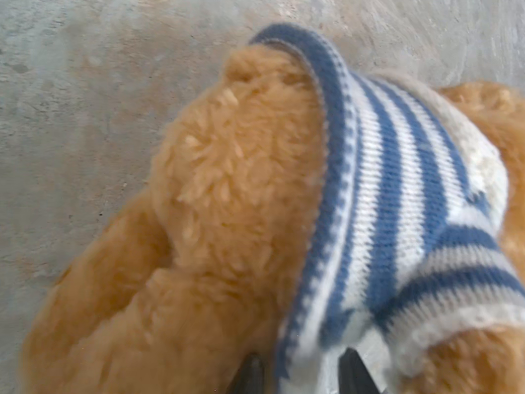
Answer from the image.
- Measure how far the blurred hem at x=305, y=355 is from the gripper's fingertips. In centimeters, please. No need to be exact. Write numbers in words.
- Two centimetres.
